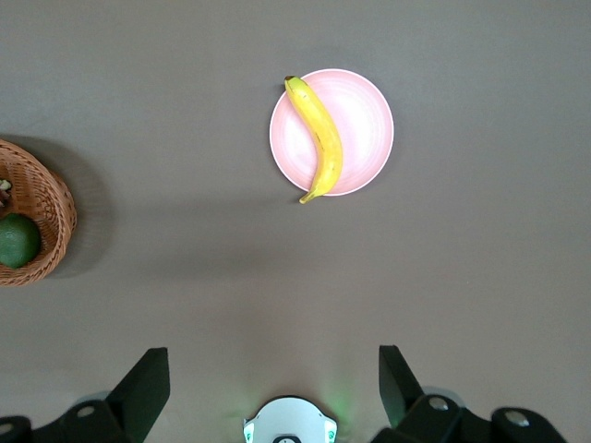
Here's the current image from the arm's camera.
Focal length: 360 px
Input: how far from the banana are the gripper tips right now
Give it in cm. Tell me briefly.
Output: approx 43.7 cm
